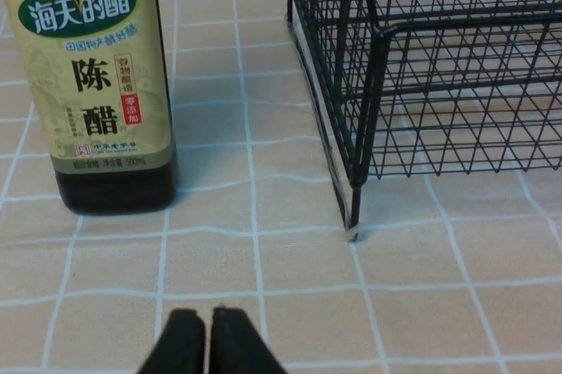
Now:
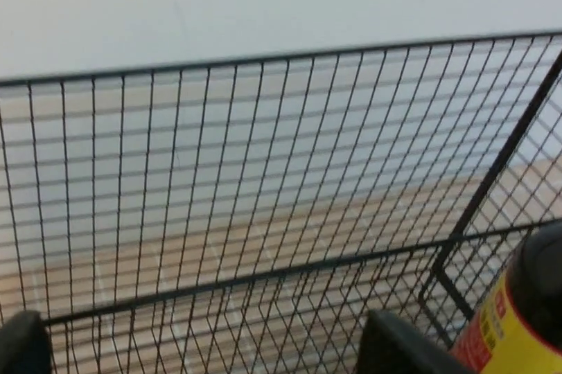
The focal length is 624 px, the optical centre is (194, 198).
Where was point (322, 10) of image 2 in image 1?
out of view
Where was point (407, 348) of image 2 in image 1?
on the gripper
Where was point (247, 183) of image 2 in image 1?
out of view
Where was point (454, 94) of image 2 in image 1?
out of view
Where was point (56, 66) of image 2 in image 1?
out of view
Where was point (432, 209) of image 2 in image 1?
out of view
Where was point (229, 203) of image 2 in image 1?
out of view
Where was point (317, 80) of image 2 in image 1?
out of view
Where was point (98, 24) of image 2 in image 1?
out of view
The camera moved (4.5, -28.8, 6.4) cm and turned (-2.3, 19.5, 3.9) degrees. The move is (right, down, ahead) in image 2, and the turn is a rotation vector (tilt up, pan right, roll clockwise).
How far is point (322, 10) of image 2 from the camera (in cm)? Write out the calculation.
Same point in image 1: out of view, so can't triangulate
Depth ≈ 39.1 cm
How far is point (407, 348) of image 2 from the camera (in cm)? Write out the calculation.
Same point in image 1: it moves with the camera, so can't triangulate
Depth ≈ 9.8 cm
